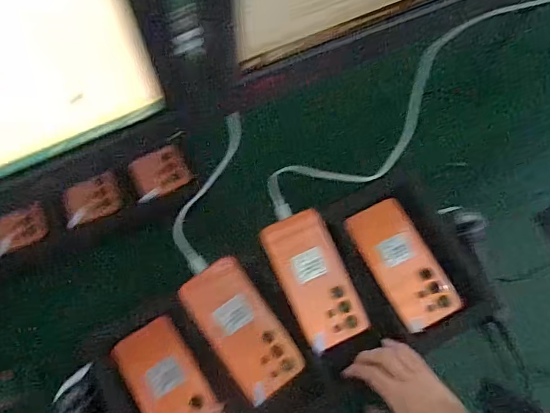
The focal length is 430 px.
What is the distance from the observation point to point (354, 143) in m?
0.55

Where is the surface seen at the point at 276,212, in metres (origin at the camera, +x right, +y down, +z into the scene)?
(0.001, 0.009, 0.565)

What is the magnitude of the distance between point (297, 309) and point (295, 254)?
0.07 metres

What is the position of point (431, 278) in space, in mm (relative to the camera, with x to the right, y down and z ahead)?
(204, 94, 568)

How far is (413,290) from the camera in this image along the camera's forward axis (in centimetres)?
56.8

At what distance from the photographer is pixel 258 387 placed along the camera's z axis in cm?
50.9

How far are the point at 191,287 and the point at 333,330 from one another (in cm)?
18.7

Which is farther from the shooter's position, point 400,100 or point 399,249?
point 399,249

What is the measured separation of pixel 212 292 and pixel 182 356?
0.290ft

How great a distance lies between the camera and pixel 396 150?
1.683 ft

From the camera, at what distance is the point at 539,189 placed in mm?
723

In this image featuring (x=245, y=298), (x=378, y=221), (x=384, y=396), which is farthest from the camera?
(x=378, y=221)

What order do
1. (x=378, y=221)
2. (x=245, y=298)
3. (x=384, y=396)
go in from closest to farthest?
(x=384, y=396), (x=245, y=298), (x=378, y=221)

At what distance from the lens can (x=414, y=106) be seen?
0.51 meters

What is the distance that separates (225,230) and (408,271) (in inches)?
9.77

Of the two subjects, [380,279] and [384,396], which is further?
[380,279]

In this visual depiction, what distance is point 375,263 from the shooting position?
1.903 feet

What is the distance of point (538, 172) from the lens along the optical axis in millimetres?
722

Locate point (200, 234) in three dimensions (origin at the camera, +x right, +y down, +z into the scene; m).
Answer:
(-0.093, 0.035, 0.534)

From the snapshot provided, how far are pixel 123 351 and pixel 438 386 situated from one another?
1.210ft

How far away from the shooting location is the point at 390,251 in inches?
22.93

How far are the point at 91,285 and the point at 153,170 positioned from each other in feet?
0.70

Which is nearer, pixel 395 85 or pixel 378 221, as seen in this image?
pixel 395 85
